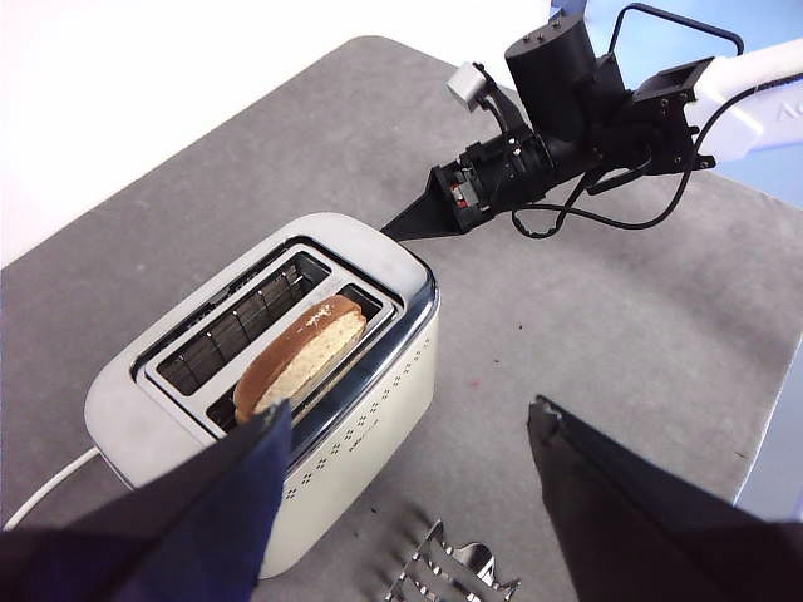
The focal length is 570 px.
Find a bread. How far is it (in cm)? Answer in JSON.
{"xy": [299, 356], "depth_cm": 35.1}
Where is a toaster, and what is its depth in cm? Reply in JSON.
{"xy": [159, 404], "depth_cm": 37.6}
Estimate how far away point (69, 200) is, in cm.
70.5
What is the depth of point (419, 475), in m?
0.532
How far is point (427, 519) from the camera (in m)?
0.508
